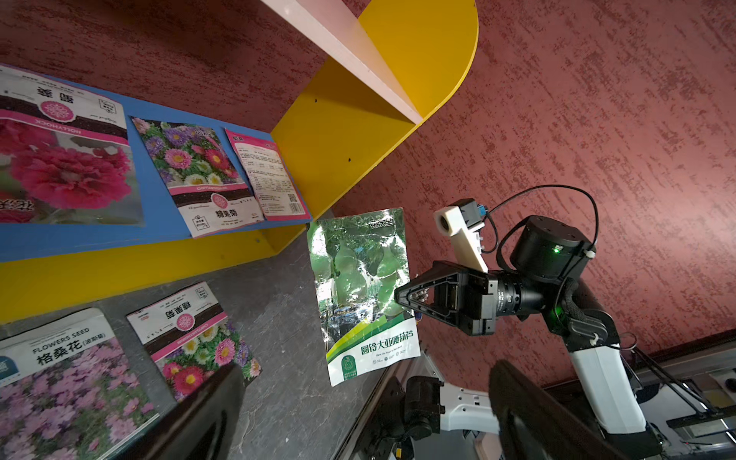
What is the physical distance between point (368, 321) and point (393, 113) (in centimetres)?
29.3

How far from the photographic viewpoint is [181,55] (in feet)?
1.608

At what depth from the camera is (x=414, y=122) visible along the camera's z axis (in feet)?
1.243

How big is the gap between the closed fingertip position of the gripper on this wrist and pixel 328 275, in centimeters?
19.5

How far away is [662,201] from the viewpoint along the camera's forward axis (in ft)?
1.794

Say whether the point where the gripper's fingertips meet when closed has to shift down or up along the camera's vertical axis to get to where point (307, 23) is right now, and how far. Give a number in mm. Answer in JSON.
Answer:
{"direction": "up", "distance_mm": 177}

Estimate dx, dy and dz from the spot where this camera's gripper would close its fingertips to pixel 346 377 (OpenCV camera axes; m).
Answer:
(-0.022, 0.110, 0.201)

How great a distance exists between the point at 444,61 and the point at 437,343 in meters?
0.736

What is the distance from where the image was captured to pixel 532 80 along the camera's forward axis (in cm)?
61.2

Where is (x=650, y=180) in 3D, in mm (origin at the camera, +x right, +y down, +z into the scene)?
(609, -95, 551)

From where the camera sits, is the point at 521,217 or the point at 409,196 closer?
the point at 521,217

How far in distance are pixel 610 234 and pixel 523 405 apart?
2.406 feet

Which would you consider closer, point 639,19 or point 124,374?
point 124,374

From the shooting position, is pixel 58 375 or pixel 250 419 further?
pixel 250 419

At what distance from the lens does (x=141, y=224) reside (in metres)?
0.276

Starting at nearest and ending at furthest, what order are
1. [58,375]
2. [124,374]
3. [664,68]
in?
1. [58,375]
2. [124,374]
3. [664,68]

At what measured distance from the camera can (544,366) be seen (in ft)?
2.288

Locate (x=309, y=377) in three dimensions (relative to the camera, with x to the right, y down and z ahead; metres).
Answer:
(-0.106, 0.266, 0.491)

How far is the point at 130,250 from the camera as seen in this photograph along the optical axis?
1.221ft

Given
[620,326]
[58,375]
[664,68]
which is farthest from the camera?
[620,326]

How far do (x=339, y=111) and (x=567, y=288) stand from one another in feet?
1.371

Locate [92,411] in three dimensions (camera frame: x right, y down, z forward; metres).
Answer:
(-0.293, 0.184, 0.277)

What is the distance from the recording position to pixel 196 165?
0.363 metres

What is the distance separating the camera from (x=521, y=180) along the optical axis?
65.4 cm

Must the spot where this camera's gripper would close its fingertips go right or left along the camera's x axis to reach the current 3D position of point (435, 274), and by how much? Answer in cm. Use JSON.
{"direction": "right", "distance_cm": 8.7}

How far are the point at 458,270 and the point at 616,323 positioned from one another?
1.954ft

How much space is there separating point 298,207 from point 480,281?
0.334 metres
